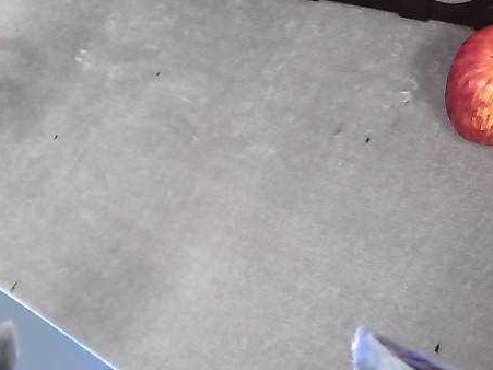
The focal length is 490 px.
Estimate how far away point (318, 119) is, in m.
0.411
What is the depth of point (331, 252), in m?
0.367
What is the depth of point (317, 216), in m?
0.381
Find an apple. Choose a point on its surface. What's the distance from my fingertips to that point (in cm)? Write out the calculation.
Where the fingertips would meet: pixel (188, 341), depth ≈ 13.4 cm
Apple: pixel (488, 91), depth ≈ 31.2 cm
Forward = object depth − fingertip depth = 31.2 − 13.4 = 17.8 cm
Right of the fingertips ≈ 18.9 cm
Down from the fingertips ≈ -12.3 cm
Total distance = √(forward² + right² + down²) = √(17.8² + 18.9² + (-12.3)²) = 28.7 cm
